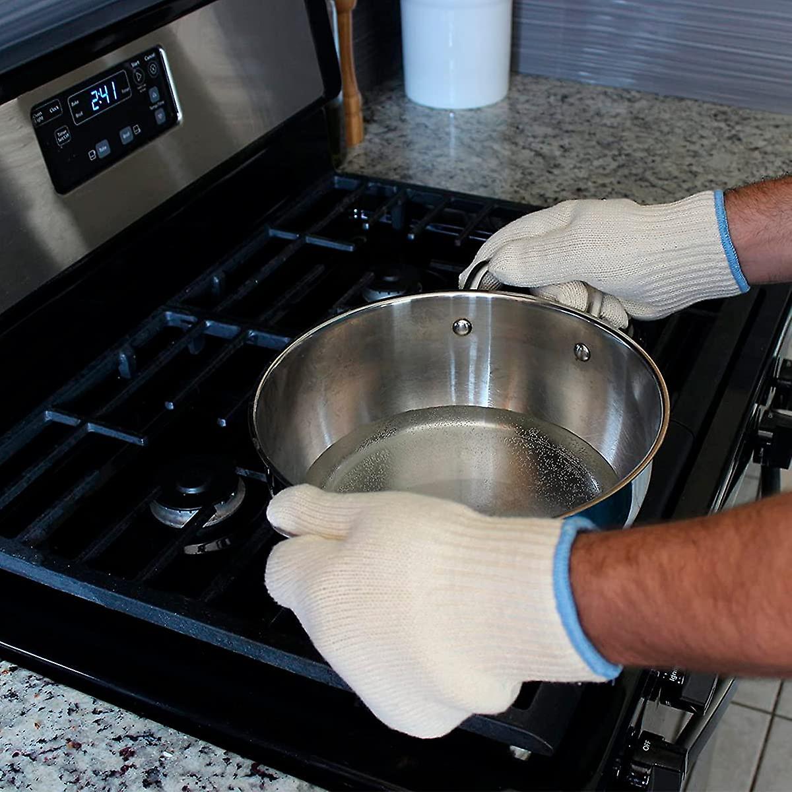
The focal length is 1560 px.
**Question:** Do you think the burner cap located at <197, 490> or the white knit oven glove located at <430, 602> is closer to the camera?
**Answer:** The white knit oven glove

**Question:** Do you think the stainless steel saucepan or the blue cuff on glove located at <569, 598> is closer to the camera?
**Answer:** The blue cuff on glove

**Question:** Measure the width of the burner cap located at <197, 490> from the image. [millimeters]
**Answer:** 58 mm

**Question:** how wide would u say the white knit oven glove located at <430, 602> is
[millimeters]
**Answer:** 118 mm

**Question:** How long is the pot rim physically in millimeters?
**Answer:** 248 mm

